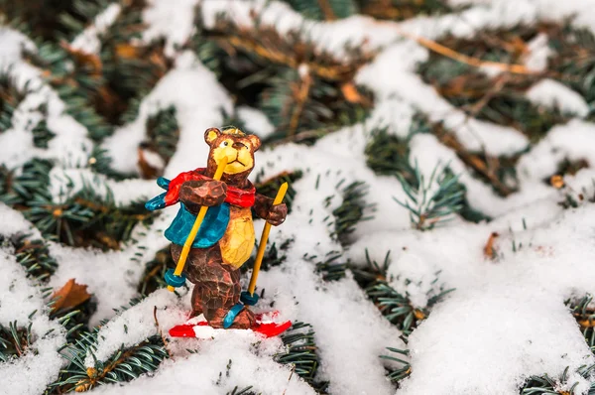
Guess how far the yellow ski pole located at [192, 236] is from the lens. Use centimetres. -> Approximately 36.4 centimetres
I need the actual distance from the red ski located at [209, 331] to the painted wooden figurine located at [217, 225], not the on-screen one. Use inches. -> Approximately 2.0 inches
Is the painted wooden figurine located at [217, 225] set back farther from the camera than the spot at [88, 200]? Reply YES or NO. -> NO
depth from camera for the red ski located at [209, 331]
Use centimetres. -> Approximately 37.8 centimetres
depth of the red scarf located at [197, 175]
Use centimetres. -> Approximately 37.8 centimetres
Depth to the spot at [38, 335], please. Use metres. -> Approximately 0.384 metres
